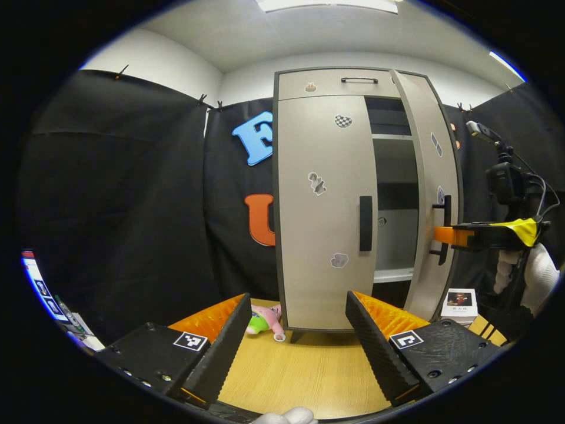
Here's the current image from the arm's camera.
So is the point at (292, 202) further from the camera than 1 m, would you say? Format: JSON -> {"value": false}
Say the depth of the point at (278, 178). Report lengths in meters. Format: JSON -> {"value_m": 0.47}
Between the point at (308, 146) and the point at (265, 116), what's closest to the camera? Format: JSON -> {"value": "point at (308, 146)"}
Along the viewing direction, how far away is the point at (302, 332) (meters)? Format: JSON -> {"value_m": 0.61}
